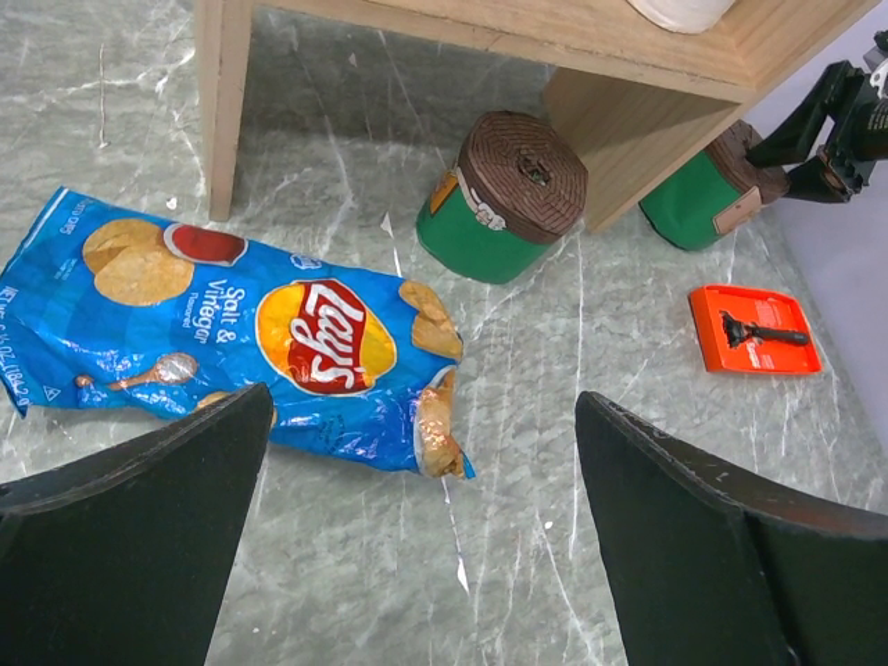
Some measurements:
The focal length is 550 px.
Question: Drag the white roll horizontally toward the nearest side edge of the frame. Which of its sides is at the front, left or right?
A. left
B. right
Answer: B.

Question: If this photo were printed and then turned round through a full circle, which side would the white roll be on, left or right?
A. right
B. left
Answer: A.

